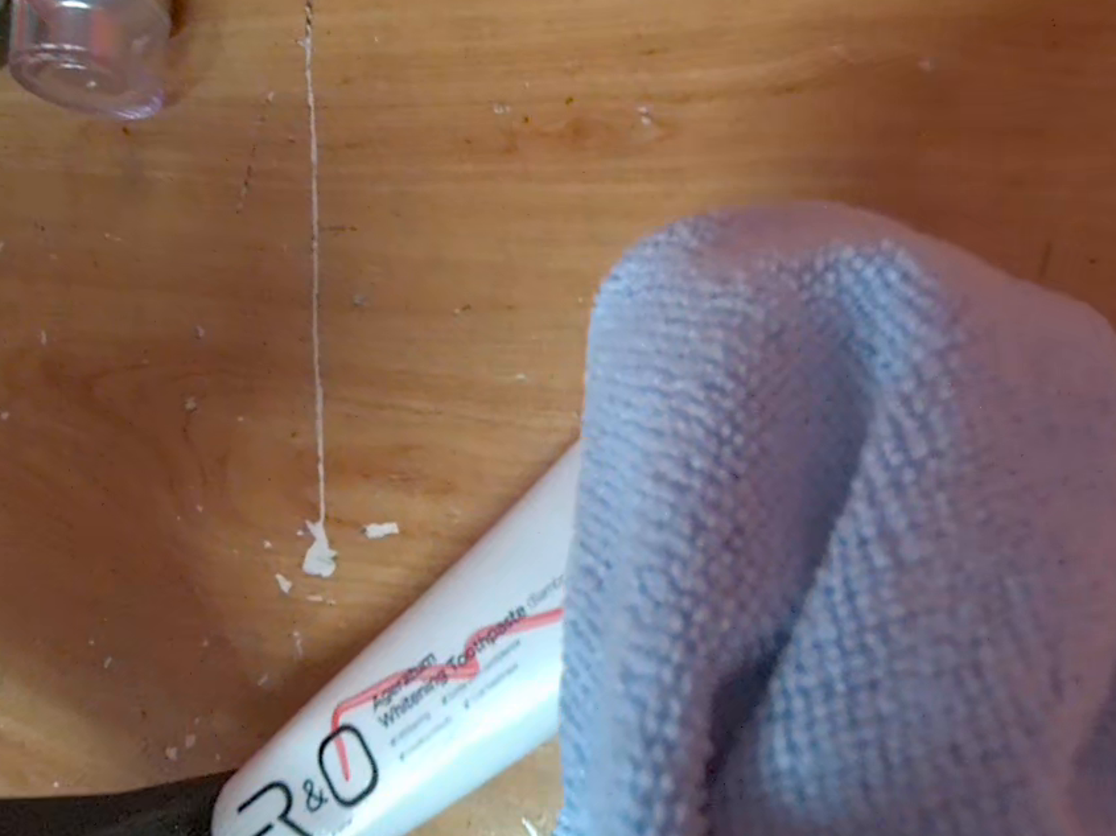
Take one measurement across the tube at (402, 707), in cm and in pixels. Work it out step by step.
Physical size ≈ 3.7 cm
Opposite edges: (356, 659), (478, 785)
Size in pixels = √((478 - 356)² + (785 - 659)²) = 175 px
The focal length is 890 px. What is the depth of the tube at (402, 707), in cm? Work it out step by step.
Distance from the camera = focal length × physical size / size in pixels = 890 × 3.7 / 175 = 18.8 cm
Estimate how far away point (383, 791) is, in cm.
18.6
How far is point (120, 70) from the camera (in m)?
0.23
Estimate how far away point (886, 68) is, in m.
0.17
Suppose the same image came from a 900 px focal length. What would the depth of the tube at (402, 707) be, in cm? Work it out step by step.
Distance from the camera = focal length × physical size / size in pixels = 900 × 3.7 / 175 = 19.0 cm
